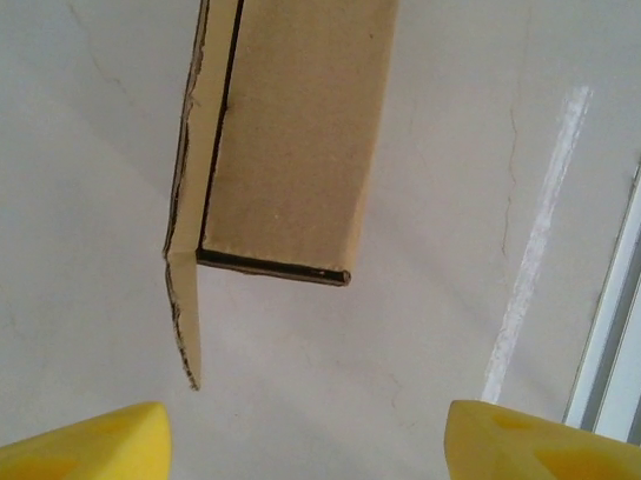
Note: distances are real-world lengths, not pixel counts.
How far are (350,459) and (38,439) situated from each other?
0.262 m

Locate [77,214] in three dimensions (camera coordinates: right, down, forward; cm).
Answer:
(-17.0, -1.8, 31.5)

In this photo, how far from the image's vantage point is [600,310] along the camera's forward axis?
11.75 inches

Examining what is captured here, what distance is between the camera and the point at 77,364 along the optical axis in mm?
310

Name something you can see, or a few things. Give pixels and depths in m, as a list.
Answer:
- paper box (299,113): 0.152 m

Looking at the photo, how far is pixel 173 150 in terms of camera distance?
314 mm

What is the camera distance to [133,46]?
0.319 m

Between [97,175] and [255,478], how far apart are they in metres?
0.233

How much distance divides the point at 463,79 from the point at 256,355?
0.746 feet

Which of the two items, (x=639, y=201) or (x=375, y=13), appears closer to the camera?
(x=375, y=13)

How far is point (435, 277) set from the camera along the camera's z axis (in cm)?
30.3

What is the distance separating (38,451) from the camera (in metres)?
0.069

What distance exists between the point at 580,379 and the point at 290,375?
0.605ft

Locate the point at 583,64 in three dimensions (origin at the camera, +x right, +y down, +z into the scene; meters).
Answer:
(0.169, -0.113, 0.306)

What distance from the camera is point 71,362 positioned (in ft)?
1.019

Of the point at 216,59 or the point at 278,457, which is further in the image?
the point at 278,457

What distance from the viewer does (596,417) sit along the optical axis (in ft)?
0.961
